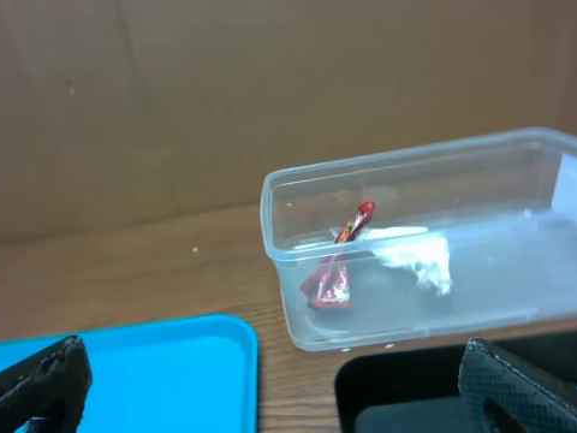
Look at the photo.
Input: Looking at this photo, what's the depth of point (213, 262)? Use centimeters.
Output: around 50 centimeters
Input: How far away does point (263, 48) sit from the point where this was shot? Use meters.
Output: around 0.53 meters
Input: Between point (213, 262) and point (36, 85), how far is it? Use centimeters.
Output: around 36 centimeters
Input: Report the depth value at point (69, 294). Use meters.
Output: around 0.48 meters
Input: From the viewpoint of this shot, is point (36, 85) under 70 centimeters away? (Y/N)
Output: Y
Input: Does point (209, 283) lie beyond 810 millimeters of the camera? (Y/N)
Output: N
